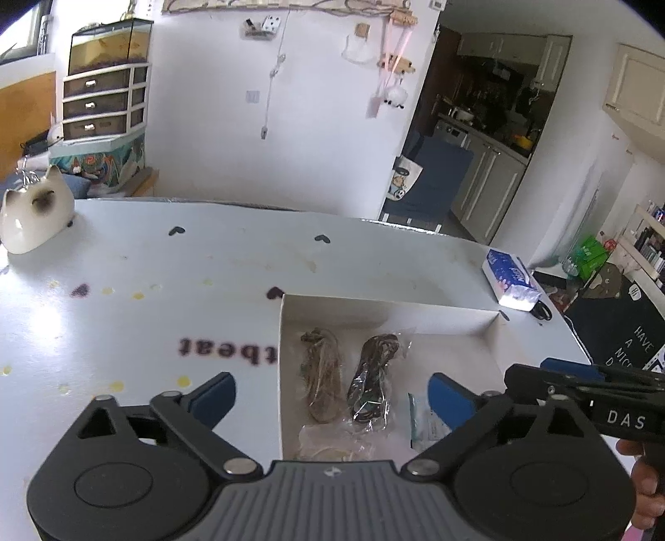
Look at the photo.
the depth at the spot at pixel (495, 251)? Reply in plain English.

Seen from the camera, the spot at pixel (495, 251) lies at a depth of 0.572 m.

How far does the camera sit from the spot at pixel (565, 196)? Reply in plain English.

The distance from the camera to the spot at pixel (565, 196) is 1.382 m.

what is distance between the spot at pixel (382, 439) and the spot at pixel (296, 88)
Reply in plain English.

The 3D distance between the spot at pixel (382, 439) and the spot at pixel (296, 88) comes to 1.273 m.

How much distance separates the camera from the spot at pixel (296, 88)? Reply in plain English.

The z-distance from the camera to the spot at pixel (296, 88) is 1.038 m.

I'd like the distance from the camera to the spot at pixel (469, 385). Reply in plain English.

The camera depth at the spot at pixel (469, 385) is 0.367 m.

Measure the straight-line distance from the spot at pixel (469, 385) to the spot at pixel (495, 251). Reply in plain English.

The estimated distance from the spot at pixel (495, 251) to the spot at pixel (469, 385) is 0.335 m.

